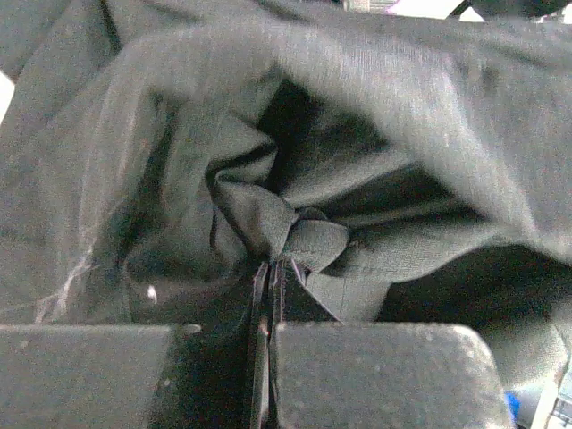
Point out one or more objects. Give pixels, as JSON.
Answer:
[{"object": "shirt", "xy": [402, 134]}]

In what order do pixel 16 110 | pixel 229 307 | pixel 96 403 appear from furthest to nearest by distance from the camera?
pixel 16 110 > pixel 229 307 > pixel 96 403

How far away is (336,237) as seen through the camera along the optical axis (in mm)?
141

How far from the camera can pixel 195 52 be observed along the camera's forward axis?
0.298 feet

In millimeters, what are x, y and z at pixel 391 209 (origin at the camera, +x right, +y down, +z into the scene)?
(43, -4, 146)

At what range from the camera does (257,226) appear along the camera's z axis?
12.8 centimetres

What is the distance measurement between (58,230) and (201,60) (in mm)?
81

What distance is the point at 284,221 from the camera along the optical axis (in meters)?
0.131

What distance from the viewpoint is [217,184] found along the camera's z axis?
126 millimetres

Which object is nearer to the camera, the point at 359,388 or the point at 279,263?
the point at 359,388

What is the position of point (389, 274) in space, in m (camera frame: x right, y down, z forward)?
(0.041, 0.023, 0.142)

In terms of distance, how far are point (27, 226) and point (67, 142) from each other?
0.036 meters

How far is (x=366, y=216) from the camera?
14.8 cm

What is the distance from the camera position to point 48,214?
12.4 centimetres

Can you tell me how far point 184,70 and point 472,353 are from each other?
0.299 ft

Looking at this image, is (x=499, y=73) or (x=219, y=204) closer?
(x=499, y=73)

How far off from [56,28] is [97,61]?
0.63 inches

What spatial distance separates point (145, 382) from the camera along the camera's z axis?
0.098 feet
